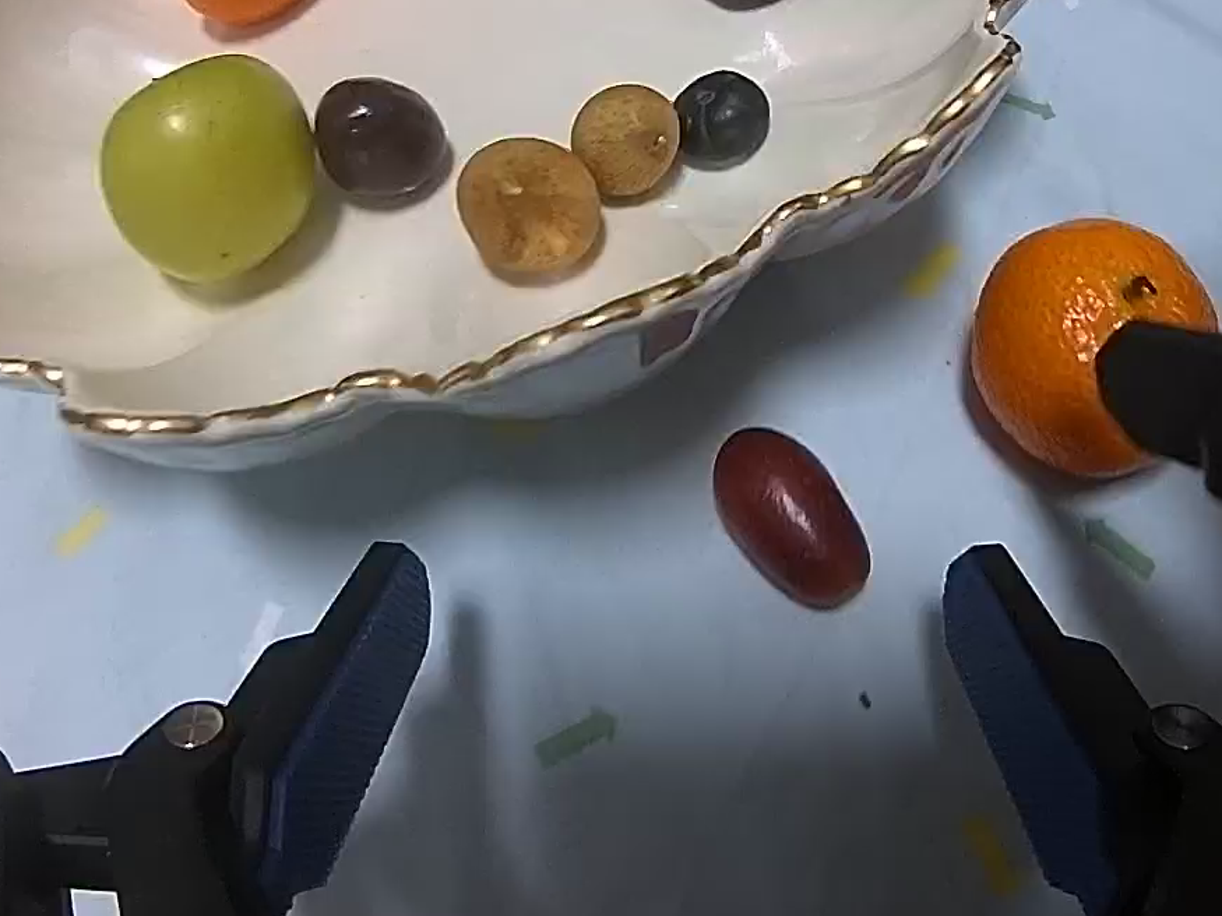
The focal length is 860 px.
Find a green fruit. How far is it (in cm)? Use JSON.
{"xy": [205, 164], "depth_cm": 14.6}
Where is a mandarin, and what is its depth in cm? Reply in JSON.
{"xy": [1056, 319], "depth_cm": 13.0}
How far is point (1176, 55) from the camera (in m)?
0.199
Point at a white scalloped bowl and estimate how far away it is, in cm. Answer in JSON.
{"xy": [39, 277], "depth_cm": 14.5}
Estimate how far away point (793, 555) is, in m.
0.135
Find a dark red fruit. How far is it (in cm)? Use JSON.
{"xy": [788, 518], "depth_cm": 13.6}
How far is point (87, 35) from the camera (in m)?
0.194
